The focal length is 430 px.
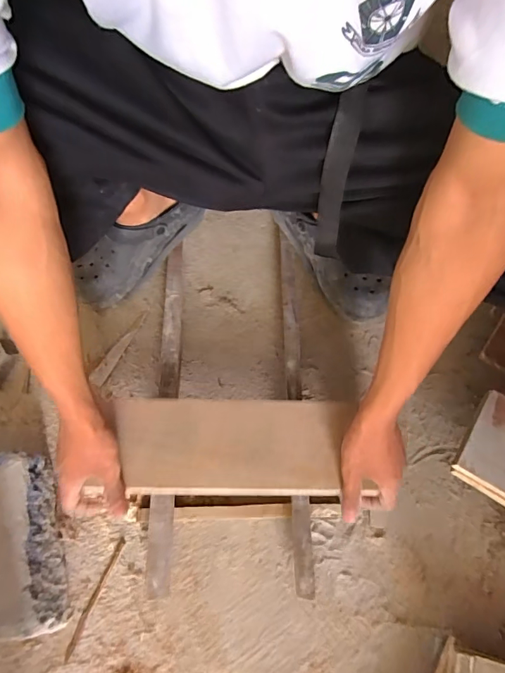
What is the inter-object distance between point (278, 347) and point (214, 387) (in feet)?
0.378

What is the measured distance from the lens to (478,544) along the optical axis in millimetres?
542

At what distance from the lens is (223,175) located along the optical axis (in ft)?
1.468

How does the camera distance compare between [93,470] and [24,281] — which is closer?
[24,281]

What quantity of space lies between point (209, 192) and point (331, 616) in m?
0.518

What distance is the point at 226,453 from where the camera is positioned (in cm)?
52.6

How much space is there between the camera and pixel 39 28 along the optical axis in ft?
1.092

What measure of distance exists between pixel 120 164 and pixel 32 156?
0.113m

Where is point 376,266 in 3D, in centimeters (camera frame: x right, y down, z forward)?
(17.5, -9.9, 61.0)

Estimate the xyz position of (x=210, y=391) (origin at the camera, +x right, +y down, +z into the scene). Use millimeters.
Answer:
(-62, 80, 632)

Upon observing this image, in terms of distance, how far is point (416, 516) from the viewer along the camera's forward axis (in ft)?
1.841

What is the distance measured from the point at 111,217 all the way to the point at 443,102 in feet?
1.324

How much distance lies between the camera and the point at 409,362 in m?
0.410

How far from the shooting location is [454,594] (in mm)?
522

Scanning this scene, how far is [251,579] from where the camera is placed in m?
0.540

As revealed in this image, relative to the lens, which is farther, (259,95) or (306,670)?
(306,670)

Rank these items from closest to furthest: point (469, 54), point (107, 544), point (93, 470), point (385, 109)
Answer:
point (469, 54) → point (385, 109) → point (93, 470) → point (107, 544)

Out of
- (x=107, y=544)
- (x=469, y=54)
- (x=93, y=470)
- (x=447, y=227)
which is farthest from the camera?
(x=107, y=544)

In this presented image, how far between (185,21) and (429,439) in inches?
21.60

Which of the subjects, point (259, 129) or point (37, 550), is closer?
point (259, 129)

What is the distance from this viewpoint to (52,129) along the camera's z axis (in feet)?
1.234

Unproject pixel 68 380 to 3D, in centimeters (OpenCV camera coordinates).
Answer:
(-18.6, 4.4, 43.4)

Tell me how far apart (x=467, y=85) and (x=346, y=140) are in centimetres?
14.5
